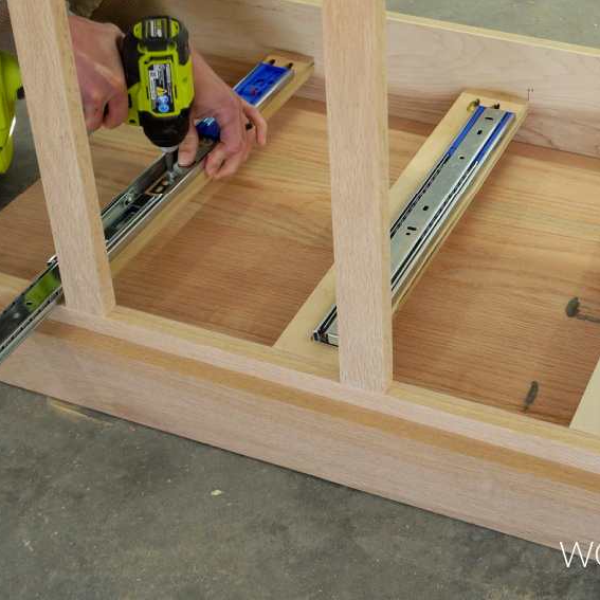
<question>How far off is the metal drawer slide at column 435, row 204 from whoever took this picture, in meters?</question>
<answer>It's about 1.200m away.</answer>
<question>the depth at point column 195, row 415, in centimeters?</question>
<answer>Close to 108.1cm.</answer>
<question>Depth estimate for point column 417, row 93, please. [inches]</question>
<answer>It's about 53.6in away.</answer>
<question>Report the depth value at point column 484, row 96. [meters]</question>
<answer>It's 1.330m away.</answer>
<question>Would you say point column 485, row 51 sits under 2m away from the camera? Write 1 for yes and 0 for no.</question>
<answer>1</answer>
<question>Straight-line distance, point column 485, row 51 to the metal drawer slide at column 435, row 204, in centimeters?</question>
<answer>Roughly 17.3cm.</answer>
